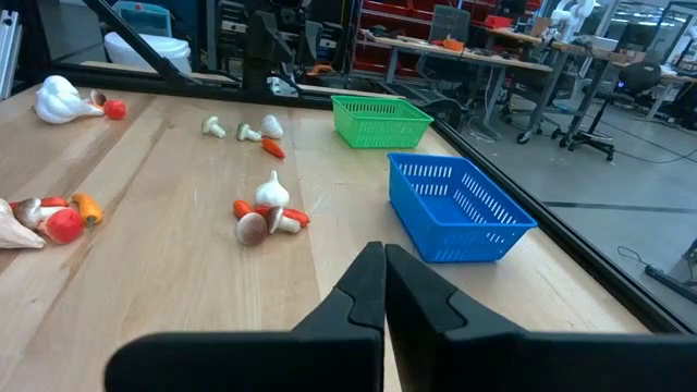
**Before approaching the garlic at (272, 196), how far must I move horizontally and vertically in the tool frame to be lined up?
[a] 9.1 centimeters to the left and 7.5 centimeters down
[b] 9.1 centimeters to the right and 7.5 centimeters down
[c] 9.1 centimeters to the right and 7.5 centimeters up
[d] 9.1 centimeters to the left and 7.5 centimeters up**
a

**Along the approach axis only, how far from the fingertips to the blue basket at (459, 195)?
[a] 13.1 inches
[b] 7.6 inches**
a

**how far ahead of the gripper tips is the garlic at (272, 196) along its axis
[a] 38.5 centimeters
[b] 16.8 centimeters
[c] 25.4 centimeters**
c

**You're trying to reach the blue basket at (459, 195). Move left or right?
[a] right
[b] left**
a

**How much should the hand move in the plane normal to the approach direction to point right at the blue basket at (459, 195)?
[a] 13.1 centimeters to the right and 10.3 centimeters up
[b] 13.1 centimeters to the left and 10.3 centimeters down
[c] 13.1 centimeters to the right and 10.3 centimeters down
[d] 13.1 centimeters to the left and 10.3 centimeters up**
c

